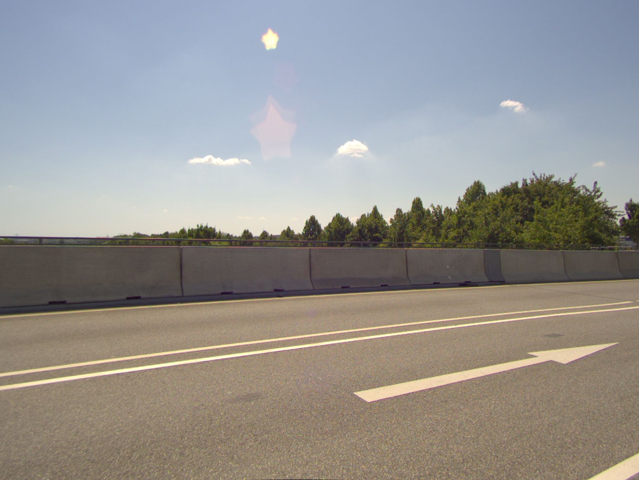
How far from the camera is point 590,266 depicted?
1703 centimetres

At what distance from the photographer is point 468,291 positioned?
11399 mm

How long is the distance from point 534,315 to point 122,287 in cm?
855

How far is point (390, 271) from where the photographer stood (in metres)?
12.4

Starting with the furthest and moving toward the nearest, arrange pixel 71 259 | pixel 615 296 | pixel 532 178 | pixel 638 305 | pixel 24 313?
1. pixel 532 178
2. pixel 615 296
3. pixel 638 305
4. pixel 71 259
5. pixel 24 313

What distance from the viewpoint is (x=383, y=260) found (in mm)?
12318

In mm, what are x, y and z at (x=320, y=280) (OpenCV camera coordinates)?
(5, 1088, 10992)

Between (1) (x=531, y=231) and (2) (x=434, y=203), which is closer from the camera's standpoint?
(1) (x=531, y=231)

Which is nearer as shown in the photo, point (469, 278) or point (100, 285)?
point (100, 285)

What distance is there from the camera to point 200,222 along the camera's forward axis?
2229 inches

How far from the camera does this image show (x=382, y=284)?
39.3ft

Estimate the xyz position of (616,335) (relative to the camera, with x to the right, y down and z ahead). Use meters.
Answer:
(4.82, 1.48, 6.57)

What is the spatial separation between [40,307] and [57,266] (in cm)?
85

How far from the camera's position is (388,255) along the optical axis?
12433mm

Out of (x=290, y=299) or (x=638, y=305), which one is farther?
(x=638, y=305)

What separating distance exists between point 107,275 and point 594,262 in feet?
60.5

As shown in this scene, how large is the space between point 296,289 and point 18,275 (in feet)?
20.1

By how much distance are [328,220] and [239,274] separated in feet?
220

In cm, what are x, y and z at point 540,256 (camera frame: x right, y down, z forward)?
(866, 61, 1580)

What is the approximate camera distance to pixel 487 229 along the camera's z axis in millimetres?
21647

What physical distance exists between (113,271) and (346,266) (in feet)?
20.3

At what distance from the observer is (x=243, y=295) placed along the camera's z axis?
9.53 metres

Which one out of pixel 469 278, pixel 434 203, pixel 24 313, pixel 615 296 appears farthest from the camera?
pixel 434 203
